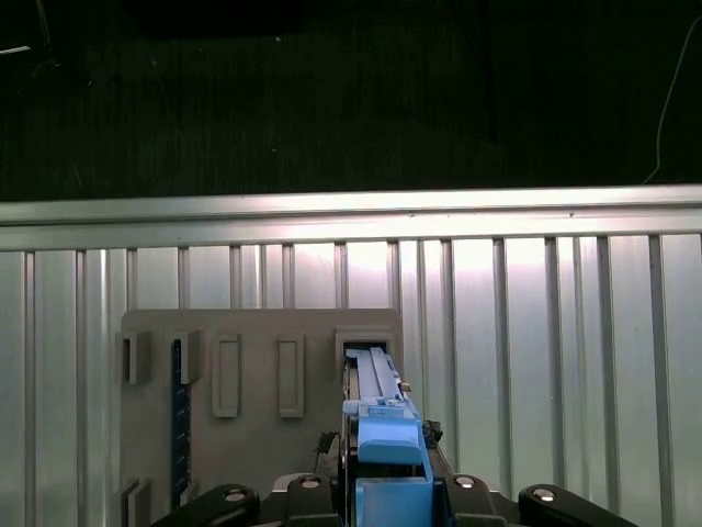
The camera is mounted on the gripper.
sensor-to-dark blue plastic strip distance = 0.30 m
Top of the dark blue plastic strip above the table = 0.03 m
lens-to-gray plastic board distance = 0.31 m
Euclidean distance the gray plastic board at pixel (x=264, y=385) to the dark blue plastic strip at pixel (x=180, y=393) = 0.06 m
